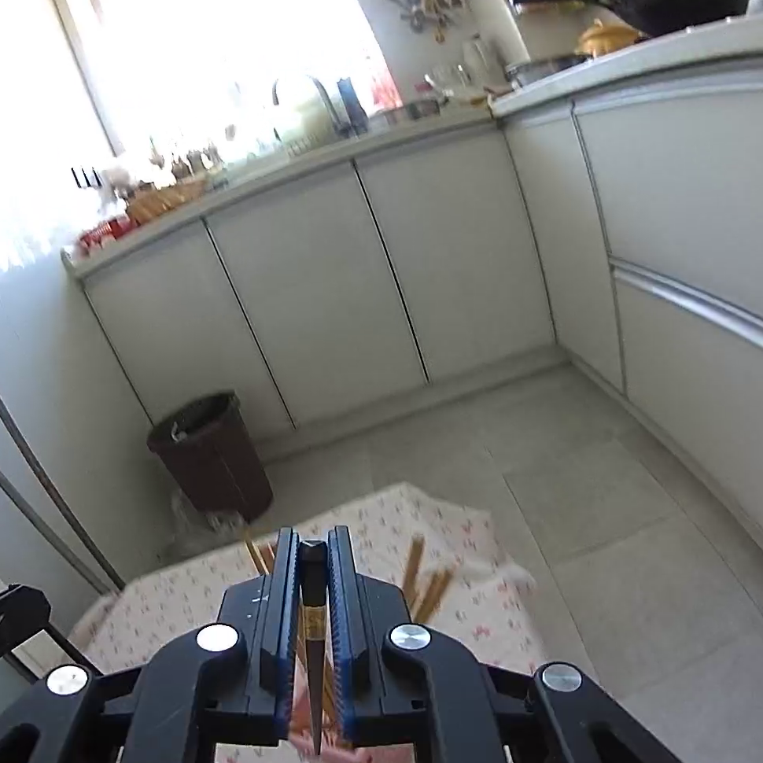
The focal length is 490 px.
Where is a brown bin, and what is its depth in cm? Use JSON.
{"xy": [208, 457], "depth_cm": 112.2}
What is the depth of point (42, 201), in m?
1.092
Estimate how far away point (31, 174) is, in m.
1.048
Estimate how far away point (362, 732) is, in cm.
6.6
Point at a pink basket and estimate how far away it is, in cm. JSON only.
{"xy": [369, 762], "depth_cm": 29.7}
